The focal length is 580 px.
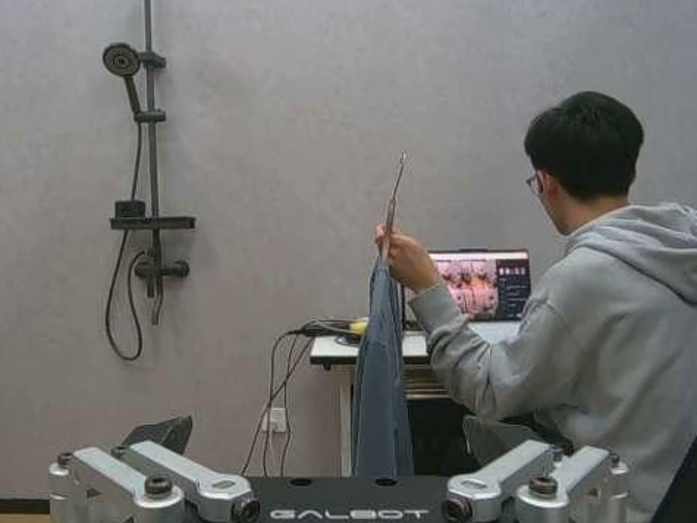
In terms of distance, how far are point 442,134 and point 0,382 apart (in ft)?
6.10

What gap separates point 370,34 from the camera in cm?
198.8

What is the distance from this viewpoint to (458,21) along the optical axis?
6.507 feet

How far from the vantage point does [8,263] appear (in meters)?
2.04

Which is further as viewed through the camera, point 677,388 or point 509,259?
point 509,259

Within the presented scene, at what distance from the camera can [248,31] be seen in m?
1.99

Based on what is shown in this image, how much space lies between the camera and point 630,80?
78.22 inches

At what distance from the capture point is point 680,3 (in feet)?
6.47

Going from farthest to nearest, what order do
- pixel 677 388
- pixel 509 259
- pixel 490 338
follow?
pixel 509 259, pixel 490 338, pixel 677 388

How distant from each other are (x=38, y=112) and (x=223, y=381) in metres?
1.18

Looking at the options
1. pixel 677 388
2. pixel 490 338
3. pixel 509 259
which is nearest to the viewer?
pixel 677 388

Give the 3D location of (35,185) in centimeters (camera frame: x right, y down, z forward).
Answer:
(-113.6, -27.7, 202.6)

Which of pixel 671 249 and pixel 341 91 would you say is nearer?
pixel 671 249

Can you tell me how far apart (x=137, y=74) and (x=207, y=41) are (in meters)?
0.27

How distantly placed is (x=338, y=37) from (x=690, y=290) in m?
1.43

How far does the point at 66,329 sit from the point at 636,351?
6.123 feet

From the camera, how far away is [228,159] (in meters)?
2.02

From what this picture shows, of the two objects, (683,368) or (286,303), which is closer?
(683,368)

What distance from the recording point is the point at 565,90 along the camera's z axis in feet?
6.45

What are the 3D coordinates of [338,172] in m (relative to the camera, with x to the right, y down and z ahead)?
(-0.038, -0.304, 2.014)

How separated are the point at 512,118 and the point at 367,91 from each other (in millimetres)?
492

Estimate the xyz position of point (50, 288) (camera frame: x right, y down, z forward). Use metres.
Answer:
(-1.099, 0.099, 2.044)

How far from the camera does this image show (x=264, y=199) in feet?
6.63
